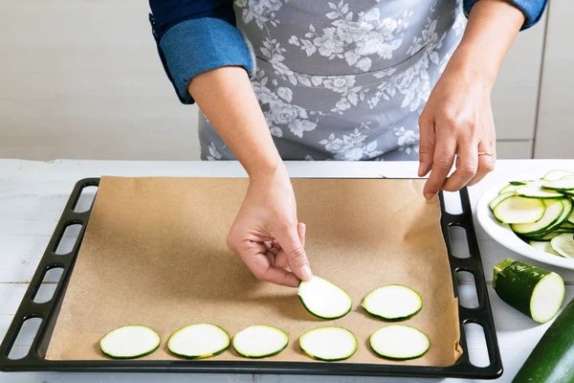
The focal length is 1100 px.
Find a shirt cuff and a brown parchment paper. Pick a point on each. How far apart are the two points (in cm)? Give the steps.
Shirt cuff: at (203, 51), depth ≈ 118.5 cm
Brown parchment paper: at (210, 283), depth ≈ 114.8 cm
Difference across the image ≈ 24.8 cm
Depth difference = 118.5 − 114.8 = 3.7 cm
Distance = √(difference across the image² + depth difference²) = √(24.8² + 3.7²) = 25.1 cm
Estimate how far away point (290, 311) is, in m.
1.105
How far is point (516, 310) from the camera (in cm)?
110.0
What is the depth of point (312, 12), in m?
1.262
